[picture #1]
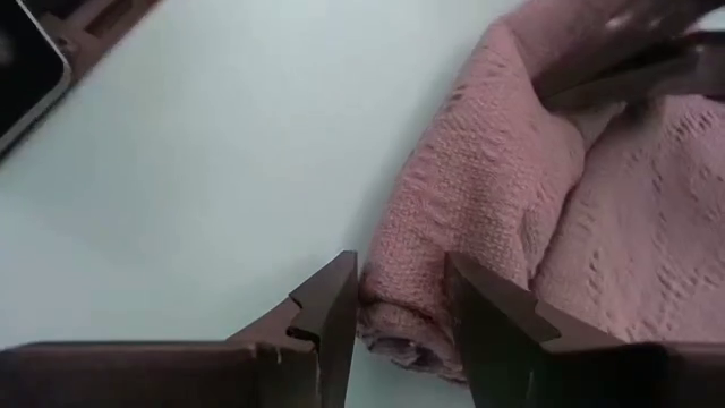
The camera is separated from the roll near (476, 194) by 129 mm.
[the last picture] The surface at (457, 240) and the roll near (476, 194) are 19 mm apart.
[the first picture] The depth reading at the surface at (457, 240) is 122 mm.
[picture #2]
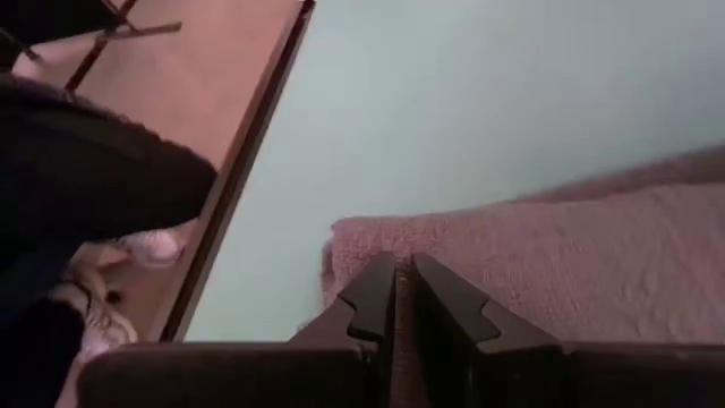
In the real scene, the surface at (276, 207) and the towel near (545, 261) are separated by 130 mm, point to point.
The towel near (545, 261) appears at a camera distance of 123 mm.
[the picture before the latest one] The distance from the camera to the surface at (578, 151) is 163 mm.
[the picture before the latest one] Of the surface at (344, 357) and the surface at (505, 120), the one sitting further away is the surface at (505, 120).
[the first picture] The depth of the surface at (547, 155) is 149 mm.
